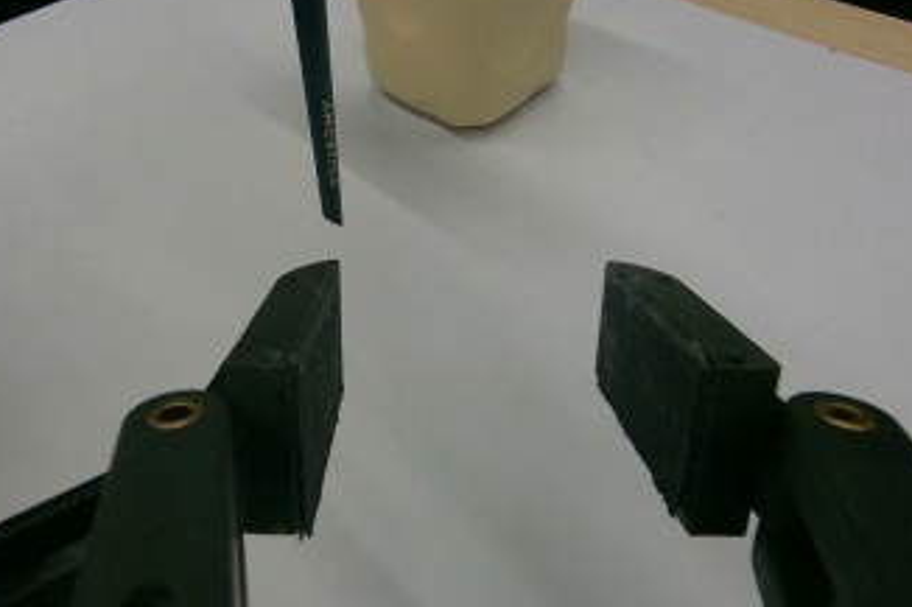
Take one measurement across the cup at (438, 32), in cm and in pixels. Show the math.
Physical size: about 9.5 cm
Edges: (365, 32), (566, 32)
Apparent size = 566 - 365 = 201 px
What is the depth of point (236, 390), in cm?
7.2
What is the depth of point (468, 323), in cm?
22.3
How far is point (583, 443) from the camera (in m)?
0.190
